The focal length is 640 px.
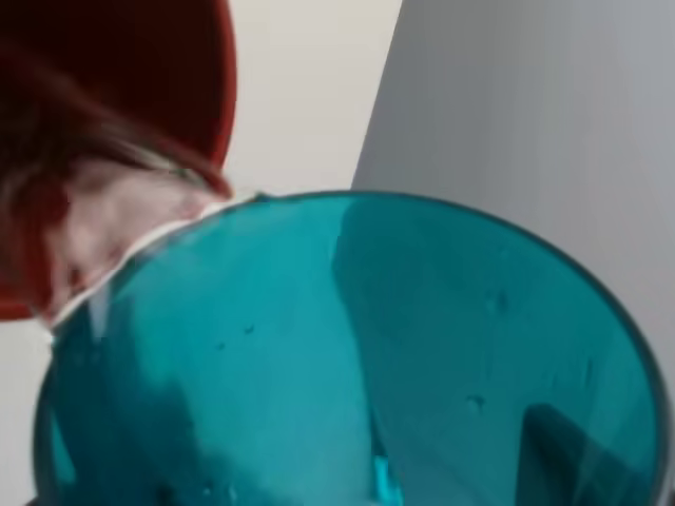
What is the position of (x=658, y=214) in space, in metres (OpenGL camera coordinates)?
(0.170, 0.021, -0.347)

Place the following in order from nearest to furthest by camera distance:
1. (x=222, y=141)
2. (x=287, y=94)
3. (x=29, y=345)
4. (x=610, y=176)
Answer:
(x=222, y=141), (x=29, y=345), (x=287, y=94), (x=610, y=176)

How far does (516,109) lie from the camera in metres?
0.40

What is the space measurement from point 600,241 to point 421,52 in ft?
0.57

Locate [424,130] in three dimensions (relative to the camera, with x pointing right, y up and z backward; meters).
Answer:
(0.055, 0.081, -0.419)

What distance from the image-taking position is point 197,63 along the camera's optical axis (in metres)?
0.13

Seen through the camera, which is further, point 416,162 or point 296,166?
point 416,162

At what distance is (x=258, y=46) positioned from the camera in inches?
9.38

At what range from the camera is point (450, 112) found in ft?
1.36

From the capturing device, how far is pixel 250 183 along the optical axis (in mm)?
247

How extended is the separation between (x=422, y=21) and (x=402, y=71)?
0.118 feet

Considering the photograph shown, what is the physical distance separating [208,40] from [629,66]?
1.034 ft

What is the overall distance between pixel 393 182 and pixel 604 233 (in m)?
0.13

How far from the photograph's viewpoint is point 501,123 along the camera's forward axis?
1.305 ft

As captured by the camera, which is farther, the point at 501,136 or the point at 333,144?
the point at 501,136

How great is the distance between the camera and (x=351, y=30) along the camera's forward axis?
0.932ft

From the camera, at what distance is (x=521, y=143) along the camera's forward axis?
0.39 m

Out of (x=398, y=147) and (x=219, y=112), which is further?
(x=398, y=147)

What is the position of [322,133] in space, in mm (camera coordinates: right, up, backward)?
(-8, 53, -280)

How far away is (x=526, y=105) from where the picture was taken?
394 mm

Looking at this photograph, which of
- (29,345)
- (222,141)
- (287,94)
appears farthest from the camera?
(287,94)

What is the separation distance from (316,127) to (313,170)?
0.73 inches
